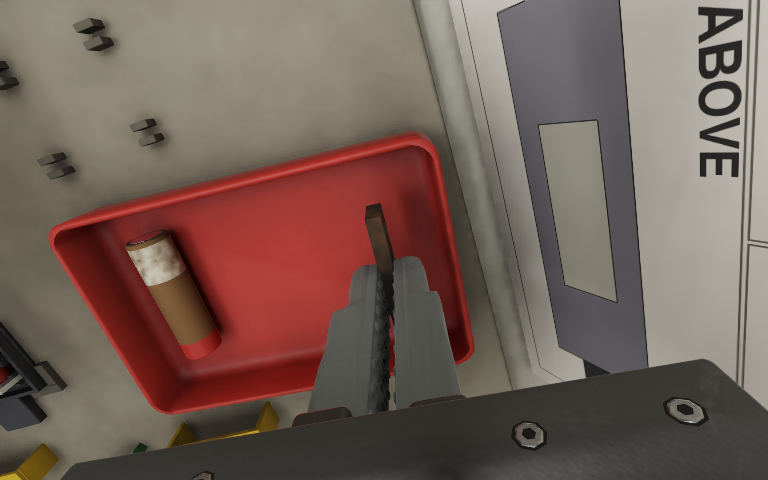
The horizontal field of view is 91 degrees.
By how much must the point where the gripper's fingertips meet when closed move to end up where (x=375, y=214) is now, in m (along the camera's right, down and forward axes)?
(-0.006, -0.026, -0.014)

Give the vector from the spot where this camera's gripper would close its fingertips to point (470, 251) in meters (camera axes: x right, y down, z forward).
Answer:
(0.040, -0.011, 0.039)

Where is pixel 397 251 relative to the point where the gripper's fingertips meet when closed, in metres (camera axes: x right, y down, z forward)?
(0.004, -0.011, 0.036)

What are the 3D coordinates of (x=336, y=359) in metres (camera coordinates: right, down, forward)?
(-0.012, 0.031, 0.099)

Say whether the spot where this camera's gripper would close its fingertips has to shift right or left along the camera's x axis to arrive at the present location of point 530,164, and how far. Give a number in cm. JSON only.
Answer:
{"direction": "right", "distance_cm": 5.6}

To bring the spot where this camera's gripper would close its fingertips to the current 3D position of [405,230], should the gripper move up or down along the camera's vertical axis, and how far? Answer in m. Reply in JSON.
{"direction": "up", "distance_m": 0.022}

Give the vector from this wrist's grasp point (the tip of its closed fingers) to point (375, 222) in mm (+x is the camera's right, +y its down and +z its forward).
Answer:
(-6, -23, -16)

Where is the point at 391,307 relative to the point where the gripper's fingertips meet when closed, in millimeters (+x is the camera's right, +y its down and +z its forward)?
(0, 10, -3)

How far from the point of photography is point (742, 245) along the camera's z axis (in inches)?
4.03

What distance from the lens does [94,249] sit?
18.2cm

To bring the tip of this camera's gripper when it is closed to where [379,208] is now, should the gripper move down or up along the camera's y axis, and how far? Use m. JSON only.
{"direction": "up", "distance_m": 0.029}

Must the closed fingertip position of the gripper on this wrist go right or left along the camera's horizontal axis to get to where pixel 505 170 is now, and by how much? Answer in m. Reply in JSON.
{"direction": "right", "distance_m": 0.050}

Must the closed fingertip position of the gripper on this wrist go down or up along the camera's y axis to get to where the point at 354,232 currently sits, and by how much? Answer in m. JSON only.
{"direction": "up", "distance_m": 0.021}

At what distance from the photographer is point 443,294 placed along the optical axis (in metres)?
0.20

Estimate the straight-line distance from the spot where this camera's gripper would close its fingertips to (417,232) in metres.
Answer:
0.04

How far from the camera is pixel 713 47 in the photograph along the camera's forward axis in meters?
0.09

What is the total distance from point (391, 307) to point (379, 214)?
38 mm

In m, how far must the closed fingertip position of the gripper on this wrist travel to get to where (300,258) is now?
0.06
